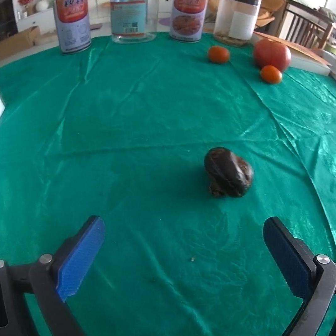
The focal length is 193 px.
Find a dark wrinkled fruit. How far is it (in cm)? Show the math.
Pixel: (228, 172)
Opposite edges: (228, 149), (228, 196)
Size in pixels = 196 - 149 = 47 px
Actual size ~ 3.3 cm
Depth = focal length * actual size / size in pixels = 193 * 3.3 / 47 = 13.6 cm
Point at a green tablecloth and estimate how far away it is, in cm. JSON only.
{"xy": [130, 131], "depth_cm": 16.9}
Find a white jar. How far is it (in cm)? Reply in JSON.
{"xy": [236, 19], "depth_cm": 28.5}
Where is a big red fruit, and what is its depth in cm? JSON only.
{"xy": [272, 54], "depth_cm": 25.0}
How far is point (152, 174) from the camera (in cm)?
14.7
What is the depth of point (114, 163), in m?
0.149
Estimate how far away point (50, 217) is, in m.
0.115
